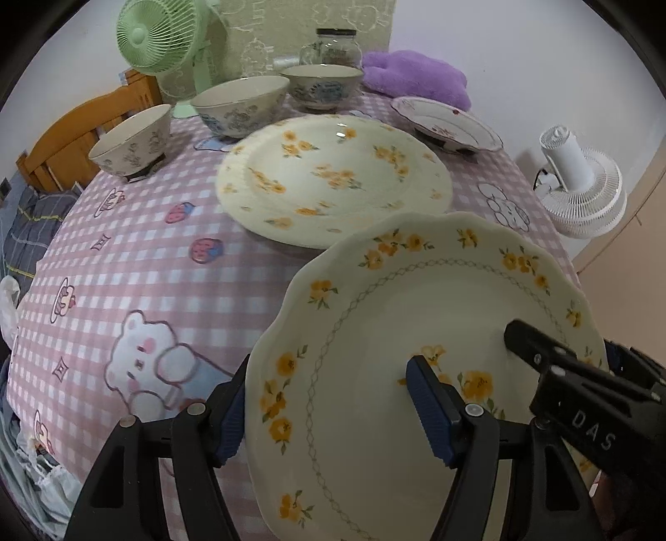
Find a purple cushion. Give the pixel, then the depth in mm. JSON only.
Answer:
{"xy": [416, 77], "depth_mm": 335}

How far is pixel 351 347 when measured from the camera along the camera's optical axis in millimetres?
122

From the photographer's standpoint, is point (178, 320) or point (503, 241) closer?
point (503, 241)

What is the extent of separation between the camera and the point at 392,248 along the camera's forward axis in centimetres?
13.3

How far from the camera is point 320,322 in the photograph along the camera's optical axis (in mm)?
116

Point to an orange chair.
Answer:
(70, 133)

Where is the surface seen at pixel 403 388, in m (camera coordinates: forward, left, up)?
(0.118, -0.034, -0.049)

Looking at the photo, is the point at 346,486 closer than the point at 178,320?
Yes

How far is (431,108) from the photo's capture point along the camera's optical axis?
1.077 feet

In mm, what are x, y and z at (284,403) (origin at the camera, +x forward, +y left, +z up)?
(96, 21, -46)

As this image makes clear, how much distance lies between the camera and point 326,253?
0.121 meters

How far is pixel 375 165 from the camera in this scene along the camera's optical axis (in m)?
0.235

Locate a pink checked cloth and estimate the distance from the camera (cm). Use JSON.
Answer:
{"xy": [124, 271], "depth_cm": 17.2}

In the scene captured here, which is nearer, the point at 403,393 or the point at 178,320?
the point at 403,393

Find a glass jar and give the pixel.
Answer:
[333, 48]

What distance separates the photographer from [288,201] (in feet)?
0.662

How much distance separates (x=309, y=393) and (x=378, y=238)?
8.3 cm

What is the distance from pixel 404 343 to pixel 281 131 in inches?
9.45

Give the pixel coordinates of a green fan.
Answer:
(158, 37)

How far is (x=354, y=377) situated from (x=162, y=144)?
33.1 cm

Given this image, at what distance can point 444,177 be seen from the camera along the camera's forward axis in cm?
19.8

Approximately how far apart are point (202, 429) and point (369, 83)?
54.4 centimetres
